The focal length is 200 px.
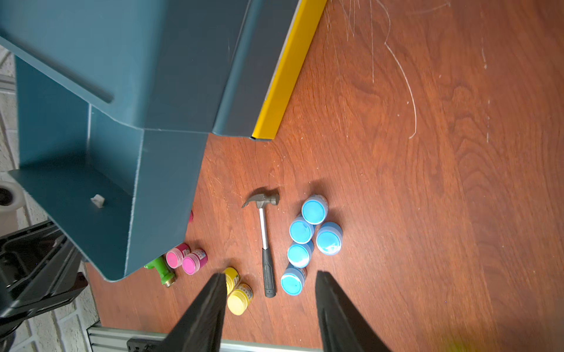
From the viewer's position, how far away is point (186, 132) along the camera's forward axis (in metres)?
0.14

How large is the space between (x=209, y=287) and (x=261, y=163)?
0.801 feet

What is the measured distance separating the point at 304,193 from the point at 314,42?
19.6 centimetres

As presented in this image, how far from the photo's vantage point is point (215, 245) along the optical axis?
0.38 m

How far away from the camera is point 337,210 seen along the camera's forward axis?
0.926ft

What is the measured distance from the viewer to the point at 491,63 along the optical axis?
0.20 metres

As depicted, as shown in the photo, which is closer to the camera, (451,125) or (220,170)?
(451,125)

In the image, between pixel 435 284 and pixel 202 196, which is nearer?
pixel 435 284

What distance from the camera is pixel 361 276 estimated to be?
0.28m

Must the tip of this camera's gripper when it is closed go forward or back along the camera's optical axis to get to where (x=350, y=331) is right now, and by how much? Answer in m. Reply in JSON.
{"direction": "back", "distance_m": 0.035}

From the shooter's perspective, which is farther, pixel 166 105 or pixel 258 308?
pixel 258 308

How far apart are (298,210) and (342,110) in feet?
0.49

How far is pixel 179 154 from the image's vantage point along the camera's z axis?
0.15 meters

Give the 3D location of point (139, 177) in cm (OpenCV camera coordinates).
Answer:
(-8.5, 0.3, 12.6)

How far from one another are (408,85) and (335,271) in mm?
250

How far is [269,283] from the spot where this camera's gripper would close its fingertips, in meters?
0.26

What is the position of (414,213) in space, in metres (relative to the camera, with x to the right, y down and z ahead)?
(0.177, 0.047, 0.245)

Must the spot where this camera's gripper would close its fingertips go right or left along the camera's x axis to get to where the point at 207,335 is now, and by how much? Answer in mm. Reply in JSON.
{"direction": "left", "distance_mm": 22}

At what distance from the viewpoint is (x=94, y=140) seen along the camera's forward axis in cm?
24.4

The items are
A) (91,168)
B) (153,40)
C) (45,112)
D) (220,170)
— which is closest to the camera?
(153,40)

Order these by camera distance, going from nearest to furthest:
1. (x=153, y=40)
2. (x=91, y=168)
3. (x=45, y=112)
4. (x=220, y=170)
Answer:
(x=153, y=40), (x=45, y=112), (x=91, y=168), (x=220, y=170)

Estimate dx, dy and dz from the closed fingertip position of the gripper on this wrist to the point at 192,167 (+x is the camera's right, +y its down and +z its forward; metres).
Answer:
(-0.067, -0.054, 0.070)

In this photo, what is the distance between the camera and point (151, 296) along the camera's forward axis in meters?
0.47

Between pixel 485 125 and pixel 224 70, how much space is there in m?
0.27

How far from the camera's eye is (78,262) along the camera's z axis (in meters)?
0.21

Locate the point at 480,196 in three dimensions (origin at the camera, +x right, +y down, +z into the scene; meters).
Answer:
(0.231, 0.025, 0.219)

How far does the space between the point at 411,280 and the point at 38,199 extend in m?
0.42
